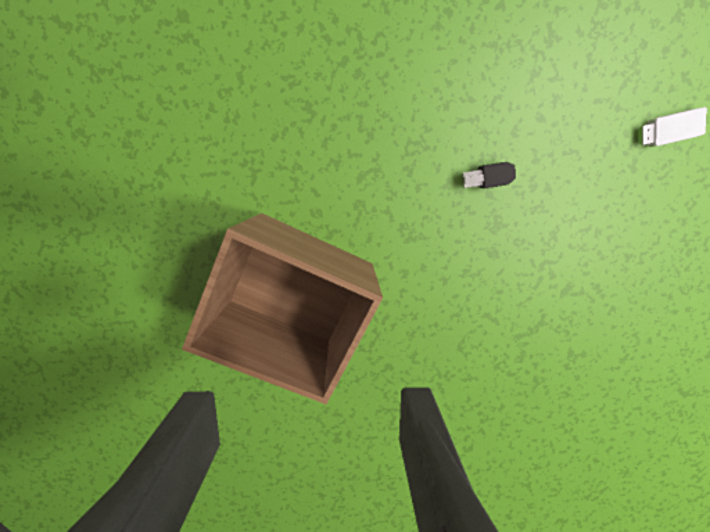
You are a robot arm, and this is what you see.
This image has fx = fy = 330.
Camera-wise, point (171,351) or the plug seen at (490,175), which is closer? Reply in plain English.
Pretty sure it's the plug seen at (490,175).

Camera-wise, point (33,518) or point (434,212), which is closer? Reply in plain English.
Pretty sure it's point (434,212).

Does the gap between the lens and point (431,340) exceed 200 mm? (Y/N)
Y

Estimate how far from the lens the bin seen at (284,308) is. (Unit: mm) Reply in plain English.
294 mm or so.

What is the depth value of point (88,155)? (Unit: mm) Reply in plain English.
Roughly 258 mm.

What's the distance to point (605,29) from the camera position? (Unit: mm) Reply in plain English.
245 mm from the camera.

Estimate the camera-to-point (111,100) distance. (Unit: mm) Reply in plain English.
248 mm.

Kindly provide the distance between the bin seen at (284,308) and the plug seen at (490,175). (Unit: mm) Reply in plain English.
Roughly 203 mm.

